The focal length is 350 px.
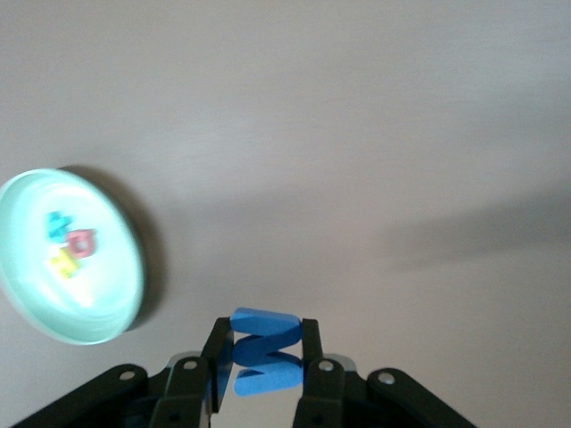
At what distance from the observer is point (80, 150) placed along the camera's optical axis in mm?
356

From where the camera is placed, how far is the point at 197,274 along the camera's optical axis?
1.167 feet

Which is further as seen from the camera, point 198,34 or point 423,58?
point 198,34

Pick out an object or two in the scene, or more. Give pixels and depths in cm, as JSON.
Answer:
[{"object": "blue letter", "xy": [264, 350], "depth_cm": 14.6}]

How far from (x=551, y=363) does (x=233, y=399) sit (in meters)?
0.310

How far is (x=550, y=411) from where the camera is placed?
300 millimetres

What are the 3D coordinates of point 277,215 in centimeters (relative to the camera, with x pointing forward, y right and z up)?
(31.8, -1.0, 0.2)

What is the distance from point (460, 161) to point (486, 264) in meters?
0.088

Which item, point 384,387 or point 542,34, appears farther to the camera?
point 542,34

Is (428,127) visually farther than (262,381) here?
Yes

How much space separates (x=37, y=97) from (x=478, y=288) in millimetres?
463

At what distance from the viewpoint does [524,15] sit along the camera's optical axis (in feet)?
0.777

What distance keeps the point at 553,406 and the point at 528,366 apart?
4.2 cm

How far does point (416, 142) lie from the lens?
0.274 meters

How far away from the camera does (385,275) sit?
1.006ft

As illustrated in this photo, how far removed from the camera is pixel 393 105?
0.271 meters

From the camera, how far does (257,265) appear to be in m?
0.336

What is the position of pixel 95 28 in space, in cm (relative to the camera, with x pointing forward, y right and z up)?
(32.0, -18.1, 17.7)
